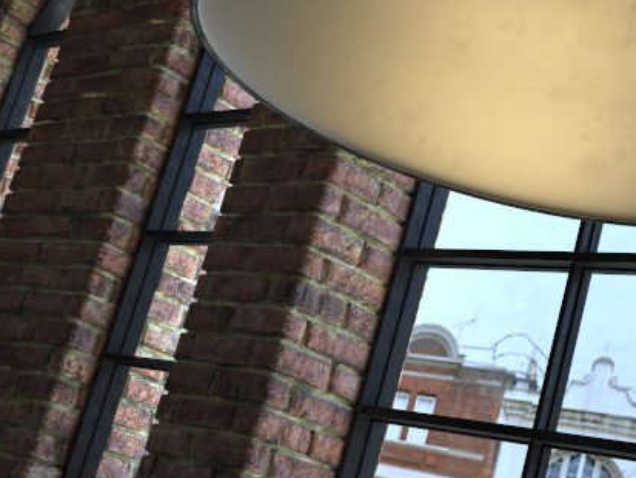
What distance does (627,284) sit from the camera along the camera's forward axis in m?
2.48

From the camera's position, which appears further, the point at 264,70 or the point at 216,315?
the point at 216,315

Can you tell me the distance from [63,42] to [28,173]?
40 cm

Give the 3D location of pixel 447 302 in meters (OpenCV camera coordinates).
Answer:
(0.27, 0.13, 2.78)

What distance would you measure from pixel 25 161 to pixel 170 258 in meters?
0.62

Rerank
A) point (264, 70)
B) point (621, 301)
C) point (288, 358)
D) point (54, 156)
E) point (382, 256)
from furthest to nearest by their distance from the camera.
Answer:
point (54, 156), point (382, 256), point (288, 358), point (621, 301), point (264, 70)

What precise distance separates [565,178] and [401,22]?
8.4 inches

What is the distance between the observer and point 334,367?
108 inches

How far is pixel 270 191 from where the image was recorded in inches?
112

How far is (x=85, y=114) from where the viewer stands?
11.5 feet

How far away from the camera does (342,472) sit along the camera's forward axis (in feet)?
9.03

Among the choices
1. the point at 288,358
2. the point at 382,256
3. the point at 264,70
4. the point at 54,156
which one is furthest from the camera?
the point at 54,156

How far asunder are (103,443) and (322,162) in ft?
2.96

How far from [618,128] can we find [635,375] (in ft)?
4.01

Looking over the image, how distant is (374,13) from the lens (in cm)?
126

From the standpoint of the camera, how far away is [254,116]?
298 centimetres

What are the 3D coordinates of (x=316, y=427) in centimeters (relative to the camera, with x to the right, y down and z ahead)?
(0, 38, 274)

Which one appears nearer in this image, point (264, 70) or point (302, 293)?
point (264, 70)

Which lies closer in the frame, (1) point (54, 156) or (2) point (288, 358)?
(2) point (288, 358)

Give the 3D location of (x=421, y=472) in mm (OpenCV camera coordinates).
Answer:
(203, 454, 2665)

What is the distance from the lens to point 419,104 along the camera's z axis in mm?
1285

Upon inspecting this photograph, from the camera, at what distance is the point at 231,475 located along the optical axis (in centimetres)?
260

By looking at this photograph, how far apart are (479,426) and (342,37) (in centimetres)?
145
